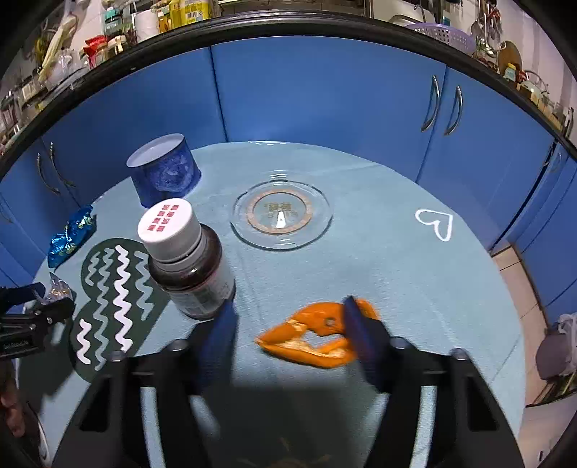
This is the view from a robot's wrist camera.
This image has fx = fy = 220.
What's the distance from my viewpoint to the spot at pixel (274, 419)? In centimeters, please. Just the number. 9.0
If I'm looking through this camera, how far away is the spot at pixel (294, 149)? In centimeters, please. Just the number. 26.3
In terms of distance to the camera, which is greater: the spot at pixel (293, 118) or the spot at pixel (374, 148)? spot at pixel (374, 148)
